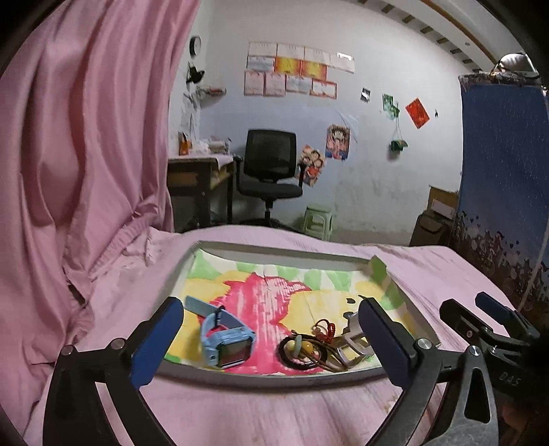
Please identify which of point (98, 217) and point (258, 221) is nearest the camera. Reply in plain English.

Point (98, 217), I think.

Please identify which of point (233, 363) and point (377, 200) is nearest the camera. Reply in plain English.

Point (233, 363), I think.

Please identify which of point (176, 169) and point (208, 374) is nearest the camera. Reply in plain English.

Point (208, 374), I think.

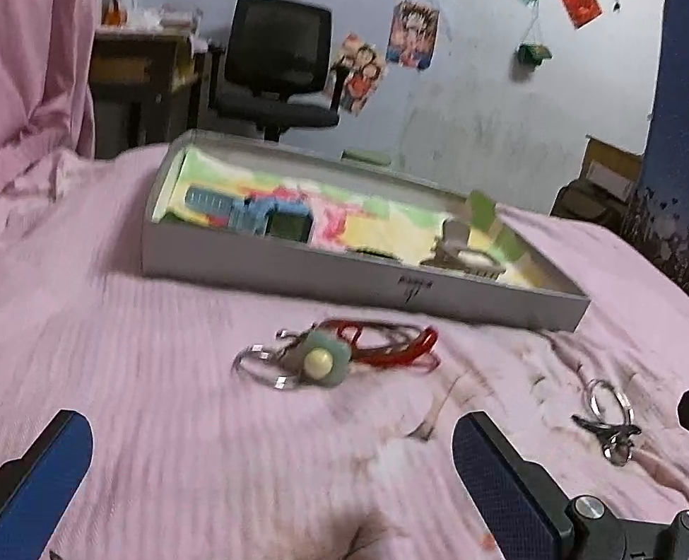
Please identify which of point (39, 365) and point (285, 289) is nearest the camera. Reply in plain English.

Point (39, 365), I think.

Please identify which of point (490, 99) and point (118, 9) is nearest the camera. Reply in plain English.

Point (118, 9), I think.

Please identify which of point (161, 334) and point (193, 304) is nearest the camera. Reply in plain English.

Point (161, 334), I think.

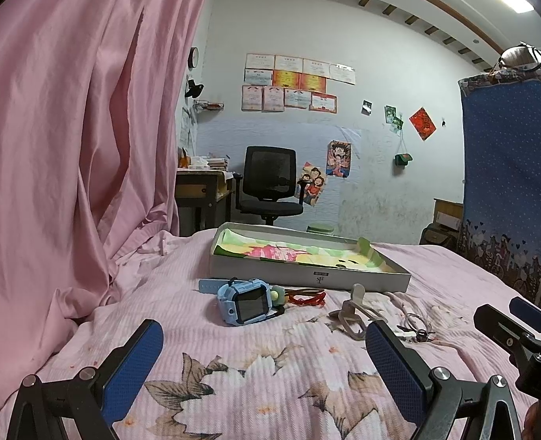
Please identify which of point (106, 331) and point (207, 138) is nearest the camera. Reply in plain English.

Point (106, 331), I think.

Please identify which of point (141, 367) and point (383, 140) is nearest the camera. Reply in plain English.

Point (141, 367), I think.

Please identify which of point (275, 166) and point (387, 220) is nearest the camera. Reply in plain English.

Point (275, 166), I think.

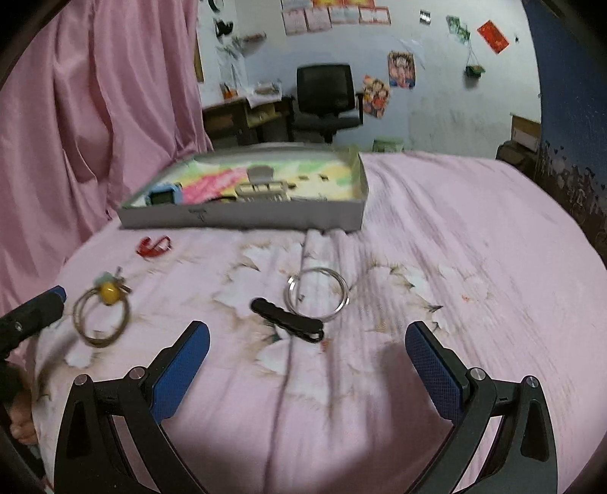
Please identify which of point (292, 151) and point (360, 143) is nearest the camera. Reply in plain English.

Point (292, 151), I think.

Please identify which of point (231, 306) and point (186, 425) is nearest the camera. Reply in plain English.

Point (186, 425), I think.

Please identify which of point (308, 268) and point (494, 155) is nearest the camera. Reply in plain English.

Point (308, 268), I think.

